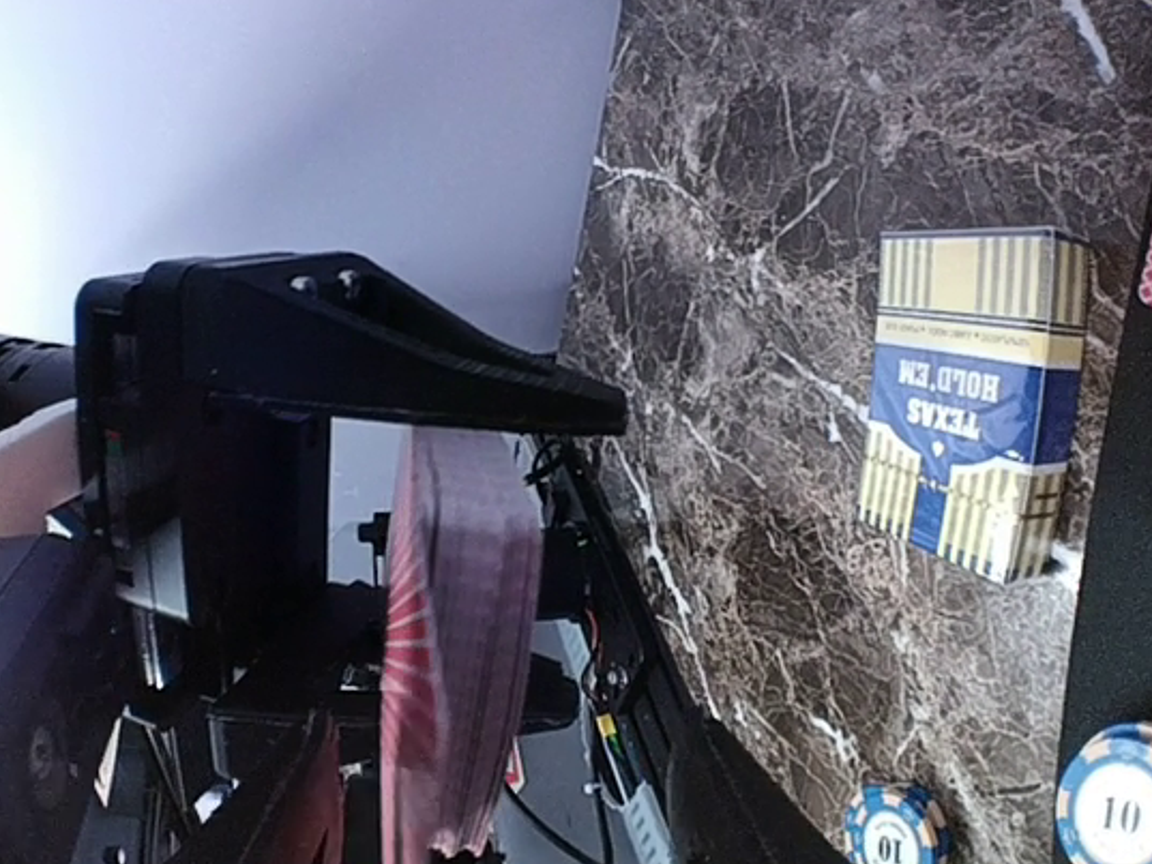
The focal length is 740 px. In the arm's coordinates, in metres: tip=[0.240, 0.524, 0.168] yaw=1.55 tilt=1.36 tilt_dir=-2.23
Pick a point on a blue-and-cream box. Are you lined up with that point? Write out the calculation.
Blue-and-cream box: pixel (979, 307)
Spot straight below the gripper: (506, 755)
Gap right in the picture ≈ -0.024 m (measured in the arm's xy plane; from this camera angle, the point appears right of the landing spot)
Gap up in the picture ≈ 0.083 m
Picture right, in the arm's axes = (cos(yaw), sin(yaw)) = (cos(1.55), sin(1.55)) = (0.021, 1.000)
Picture up, in the arm's axes = (-sin(yaw), cos(yaw)) = (-1.000, 0.021)
Move = gap right × picture right + gap up × picture up = -0.024 × (0.021, 1.000) + 0.083 × (-1.000, 0.021) = (-0.084, -0.022) m
Goal = tip + move = (0.240, 0.524) + (-0.084, -0.022) = (0.156, 0.502) m
Distance to move = √((-0.084)² + (-0.022)²) = 0.087 m
Lined up (within 0.02 m)? 0.087 ≥ 0.02, so no
